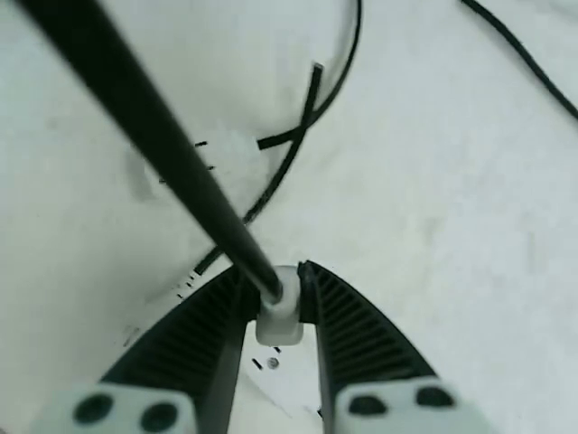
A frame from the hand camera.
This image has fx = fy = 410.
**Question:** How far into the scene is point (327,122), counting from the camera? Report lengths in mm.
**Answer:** 211 mm

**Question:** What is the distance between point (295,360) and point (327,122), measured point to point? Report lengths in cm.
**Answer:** 12.4 cm

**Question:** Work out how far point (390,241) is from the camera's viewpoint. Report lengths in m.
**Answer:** 0.212 m

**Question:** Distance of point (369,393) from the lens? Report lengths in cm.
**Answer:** 7.7 cm

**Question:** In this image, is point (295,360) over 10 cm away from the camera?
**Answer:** yes

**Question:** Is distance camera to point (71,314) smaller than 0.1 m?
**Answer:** no

